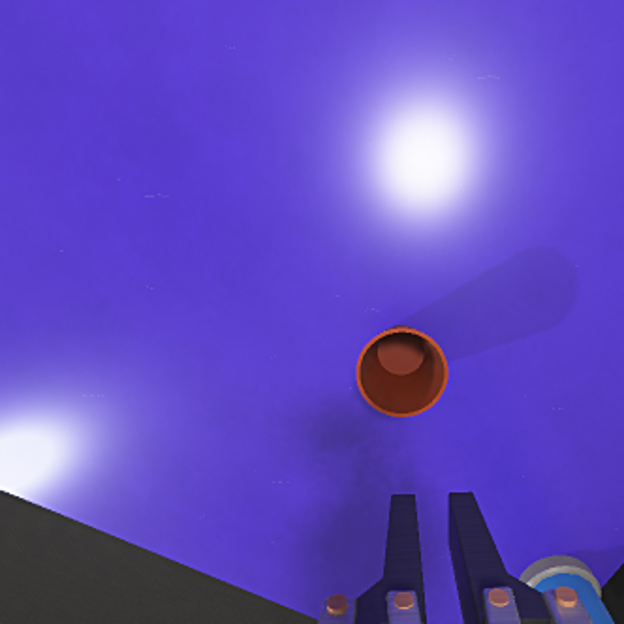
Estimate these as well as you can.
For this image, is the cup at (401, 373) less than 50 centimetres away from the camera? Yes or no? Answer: Yes
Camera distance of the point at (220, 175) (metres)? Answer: Approx. 0.405 metres
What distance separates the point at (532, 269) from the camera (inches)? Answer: Approx. 14.0 inches
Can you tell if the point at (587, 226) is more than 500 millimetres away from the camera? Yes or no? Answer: No
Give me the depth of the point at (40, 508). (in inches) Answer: Approx. 63.1 inches
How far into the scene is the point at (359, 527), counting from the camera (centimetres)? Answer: Approx. 42.3 centimetres
